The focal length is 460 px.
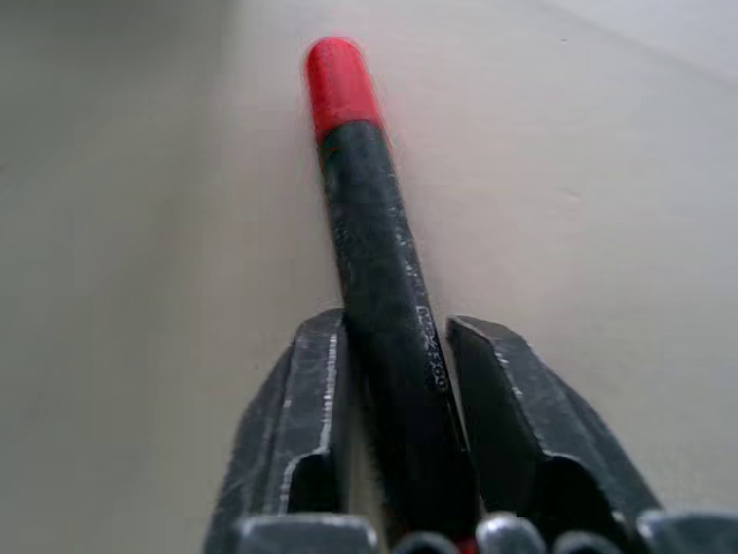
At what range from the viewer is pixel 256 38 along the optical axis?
0.470 feet

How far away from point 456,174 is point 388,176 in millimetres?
29

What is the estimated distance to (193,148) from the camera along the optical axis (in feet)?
0.412

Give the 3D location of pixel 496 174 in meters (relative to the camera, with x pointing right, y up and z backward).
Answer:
(0.036, 0.028, -0.124)

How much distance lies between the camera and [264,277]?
0.112 m

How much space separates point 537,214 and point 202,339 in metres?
0.090

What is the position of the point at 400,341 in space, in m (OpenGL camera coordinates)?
(0.007, -0.012, -0.087)

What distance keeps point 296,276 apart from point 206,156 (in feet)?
0.145

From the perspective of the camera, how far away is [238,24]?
14.5cm

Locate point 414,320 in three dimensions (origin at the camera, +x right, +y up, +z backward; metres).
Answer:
(0.010, -0.009, -0.089)

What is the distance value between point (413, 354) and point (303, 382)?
0.025 metres

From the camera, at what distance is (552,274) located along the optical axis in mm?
112

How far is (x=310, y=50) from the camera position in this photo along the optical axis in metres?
0.129

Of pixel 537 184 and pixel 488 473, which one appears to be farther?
pixel 537 184

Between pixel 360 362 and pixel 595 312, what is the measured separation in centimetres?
5.9

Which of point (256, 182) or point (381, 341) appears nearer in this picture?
point (381, 341)

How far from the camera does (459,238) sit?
0.116m

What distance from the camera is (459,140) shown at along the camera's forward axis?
12.9 cm

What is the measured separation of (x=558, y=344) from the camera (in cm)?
10.5

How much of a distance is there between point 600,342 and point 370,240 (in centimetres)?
5.9
